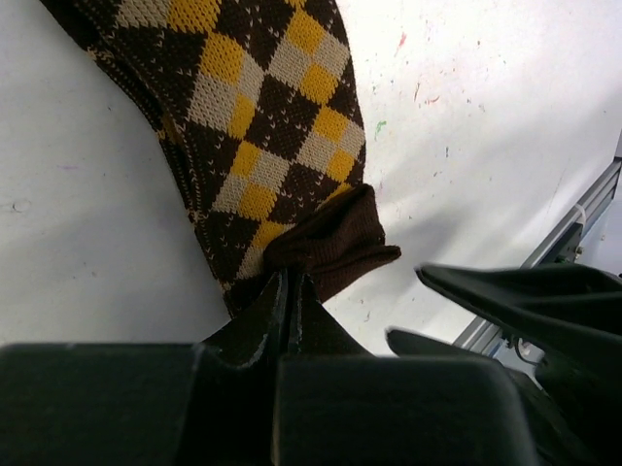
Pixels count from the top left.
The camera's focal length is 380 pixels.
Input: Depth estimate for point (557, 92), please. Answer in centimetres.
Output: 32.1 cm
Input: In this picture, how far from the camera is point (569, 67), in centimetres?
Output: 32.2 cm
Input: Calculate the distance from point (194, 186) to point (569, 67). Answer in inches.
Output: 13.9 in
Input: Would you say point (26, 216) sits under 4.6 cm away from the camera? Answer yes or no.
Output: no
